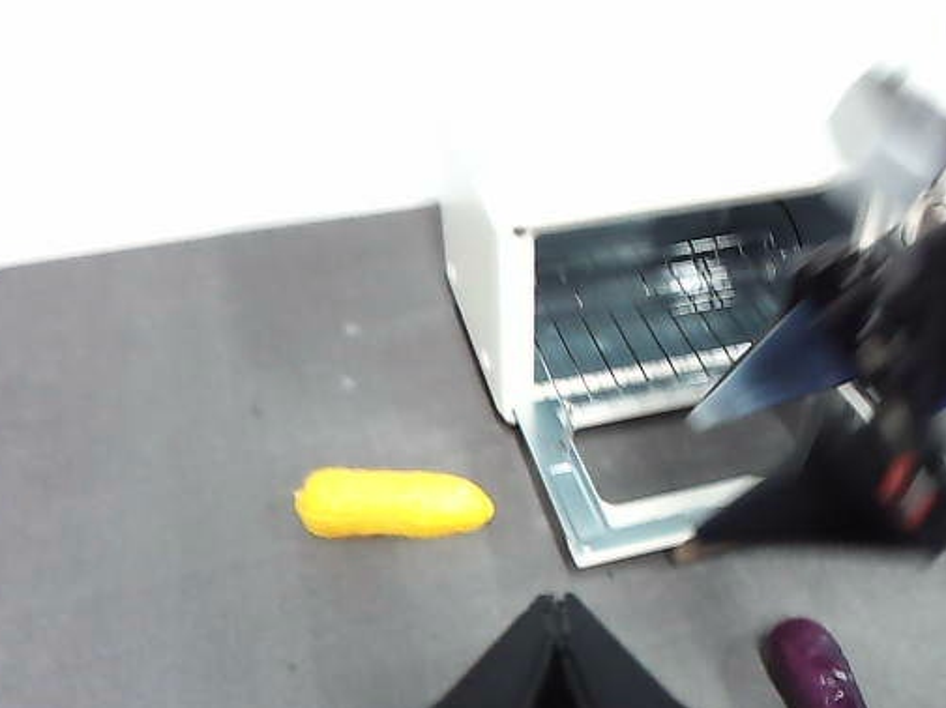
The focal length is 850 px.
Which side of the eggplant do I nudge, right or left, so it ends up closer to the middle of the image?
right

If this photo were printed on thin paper, held up to a light and viewed from the back, on which side would the eggplant be: left or right?
left

Trimming the picture strip by strip from its top, does the yellow corn cob survive longer than the eggplant?
no

